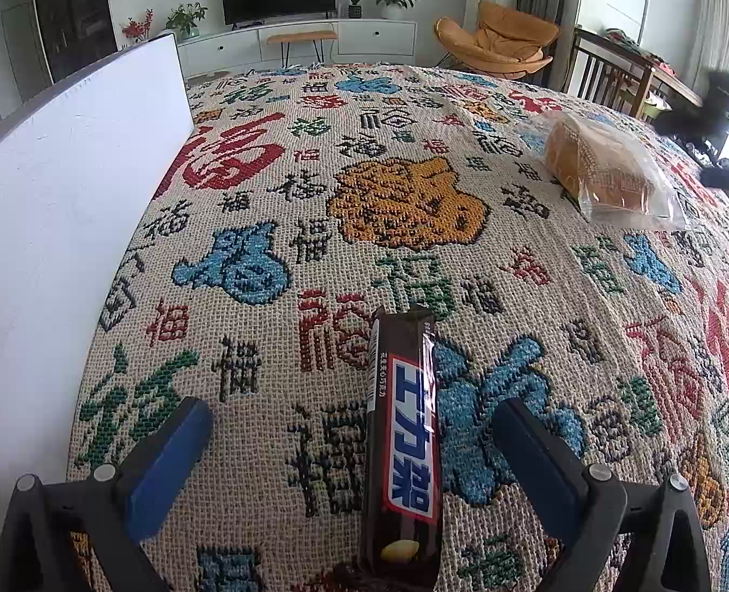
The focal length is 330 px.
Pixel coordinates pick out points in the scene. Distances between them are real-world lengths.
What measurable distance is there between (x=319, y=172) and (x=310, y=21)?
2.517 meters

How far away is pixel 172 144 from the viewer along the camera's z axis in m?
0.209

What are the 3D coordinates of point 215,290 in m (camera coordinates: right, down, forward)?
(-0.066, -0.003, 0.138)

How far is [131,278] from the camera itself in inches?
5.60

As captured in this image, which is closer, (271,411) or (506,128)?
(271,411)

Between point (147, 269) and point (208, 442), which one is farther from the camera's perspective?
point (147, 269)

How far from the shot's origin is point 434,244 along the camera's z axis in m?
0.161

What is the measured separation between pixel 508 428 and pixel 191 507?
10.8 cm

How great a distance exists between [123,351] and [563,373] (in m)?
0.189

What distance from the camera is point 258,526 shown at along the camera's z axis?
0.270 ft

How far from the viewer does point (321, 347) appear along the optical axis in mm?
125

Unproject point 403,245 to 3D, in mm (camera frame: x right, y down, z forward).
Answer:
(19, -25, 160)

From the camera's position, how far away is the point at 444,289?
0.473 feet

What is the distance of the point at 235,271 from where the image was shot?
145 millimetres

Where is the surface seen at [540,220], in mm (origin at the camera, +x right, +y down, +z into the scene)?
(107, -46, 178)

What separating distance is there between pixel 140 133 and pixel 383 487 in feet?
0.750

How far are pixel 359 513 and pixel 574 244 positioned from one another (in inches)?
7.05

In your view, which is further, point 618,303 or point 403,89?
point 403,89

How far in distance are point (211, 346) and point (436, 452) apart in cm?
9.1

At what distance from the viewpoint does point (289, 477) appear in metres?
0.094

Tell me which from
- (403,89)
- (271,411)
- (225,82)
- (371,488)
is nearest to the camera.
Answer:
(371,488)

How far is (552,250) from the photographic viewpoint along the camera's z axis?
16.4cm

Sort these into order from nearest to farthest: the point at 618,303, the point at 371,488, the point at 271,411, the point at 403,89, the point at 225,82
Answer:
the point at 371,488, the point at 271,411, the point at 618,303, the point at 403,89, the point at 225,82
